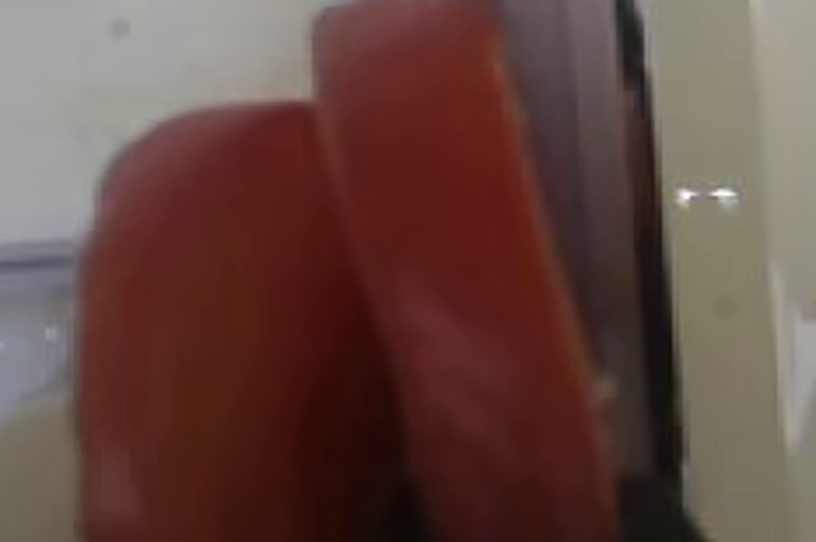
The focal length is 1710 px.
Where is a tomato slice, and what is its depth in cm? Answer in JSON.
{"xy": [509, 463], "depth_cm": 10.2}
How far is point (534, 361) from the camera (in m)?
0.103
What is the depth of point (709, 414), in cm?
16.1
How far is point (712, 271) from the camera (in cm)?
15.7
